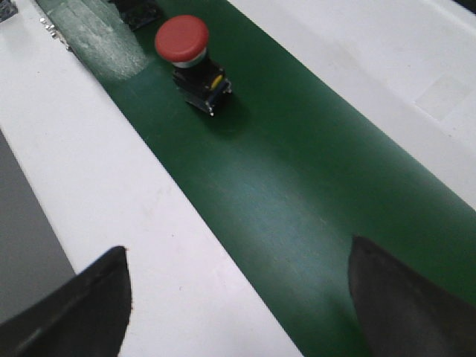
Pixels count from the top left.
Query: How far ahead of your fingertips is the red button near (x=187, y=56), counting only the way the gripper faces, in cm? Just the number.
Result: 15.9
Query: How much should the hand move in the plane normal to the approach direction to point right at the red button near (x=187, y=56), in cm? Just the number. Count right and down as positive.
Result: [-3.7, -5.5]
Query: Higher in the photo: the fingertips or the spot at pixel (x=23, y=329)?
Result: the fingertips
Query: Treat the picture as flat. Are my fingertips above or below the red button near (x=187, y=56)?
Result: below
